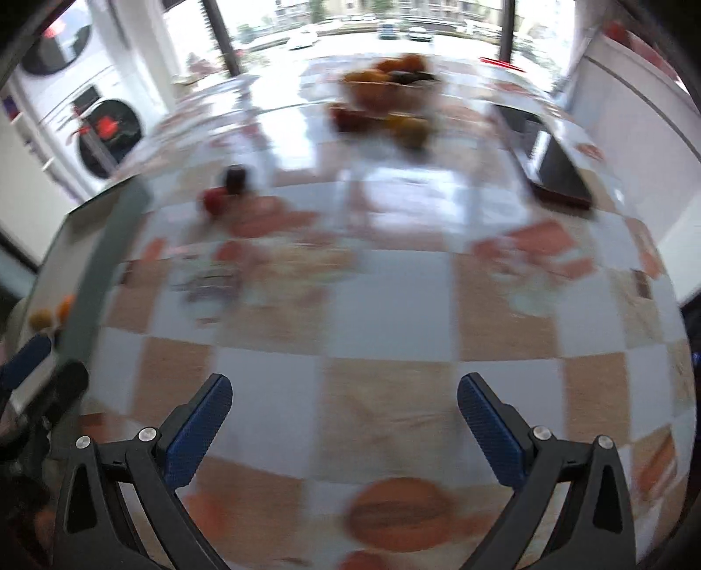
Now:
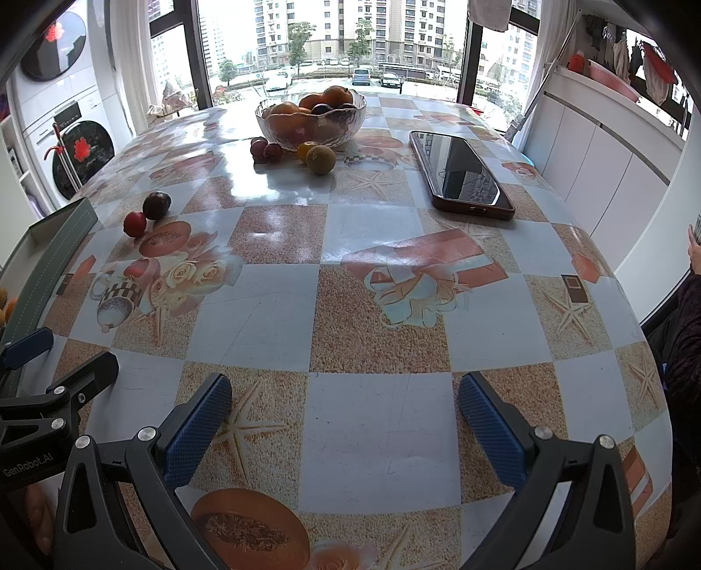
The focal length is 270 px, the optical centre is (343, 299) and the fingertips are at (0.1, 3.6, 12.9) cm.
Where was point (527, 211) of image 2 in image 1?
[602, 200]
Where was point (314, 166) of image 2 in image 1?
[411, 139]
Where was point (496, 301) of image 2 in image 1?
[589, 294]
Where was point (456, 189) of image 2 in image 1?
[546, 174]
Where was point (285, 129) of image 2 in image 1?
[366, 96]
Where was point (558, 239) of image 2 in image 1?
[628, 232]
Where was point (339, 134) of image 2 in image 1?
[422, 103]
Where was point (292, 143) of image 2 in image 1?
[375, 112]
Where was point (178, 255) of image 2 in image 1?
[281, 236]
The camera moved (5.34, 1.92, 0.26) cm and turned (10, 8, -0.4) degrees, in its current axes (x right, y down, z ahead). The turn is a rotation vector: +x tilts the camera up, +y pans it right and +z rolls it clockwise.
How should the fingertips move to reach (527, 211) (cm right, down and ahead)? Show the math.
Same point in image 1: (602, 200)
Lens distortion: too large to triangulate
Estimated depth: about 19.4 cm
Right of the camera: about 16.7 cm
Down from the camera: about -8.0 cm
From the fingertips = (right, down, depth) - fingertips = (16.7, -8.0, 19.4) - (0.1, 3.6, 12.9) = (16.6, -11.6, 6.5) cm
Would closing now pinch that exact spot? no
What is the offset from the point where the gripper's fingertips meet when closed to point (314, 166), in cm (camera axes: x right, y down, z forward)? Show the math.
Same point in image 1: (411, 139)
Lens distortion: too large to triangulate
Estimated depth: about 20.9 cm
Right of the camera: about -2.5 cm
Down from the camera: about -11.3 cm
From the fingertips = (right, down, depth) - fingertips = (-2.5, -11.3, 20.9) - (0.1, 3.6, 12.9) = (-2.6, -14.9, 8.0) cm
Would closing now pinch that exact spot? no
